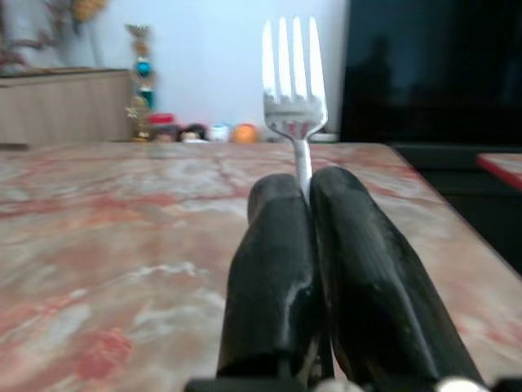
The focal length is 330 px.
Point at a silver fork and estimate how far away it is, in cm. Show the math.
Position in the image: (296, 113)
Endpoints: (264, 113), (326, 109)
Size in pixels = √((326 − 264)² + (113 − 109)²) = 62 px
Physical size ≈ 2.2 cm
Distance from the camera = focal length × physical size ÷ size in pixels = 330 × 2.2 ÷ 62 = 11.7 cm
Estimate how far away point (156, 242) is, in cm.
37.8
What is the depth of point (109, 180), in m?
0.578
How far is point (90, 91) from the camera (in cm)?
110.1
